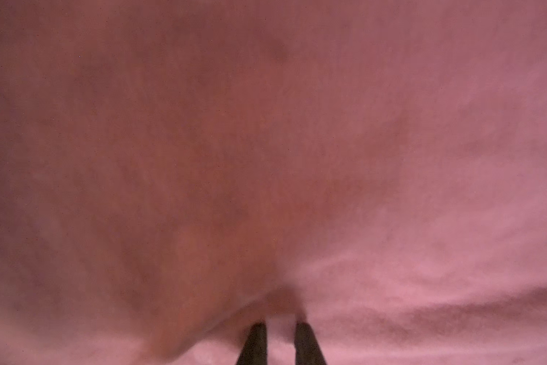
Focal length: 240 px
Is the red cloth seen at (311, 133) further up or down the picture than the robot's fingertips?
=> up
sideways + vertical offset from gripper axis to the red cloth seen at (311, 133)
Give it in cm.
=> right by 0.9 centimetres, up by 7.2 centimetres
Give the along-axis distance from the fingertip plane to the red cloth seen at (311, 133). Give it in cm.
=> 0.8 centimetres
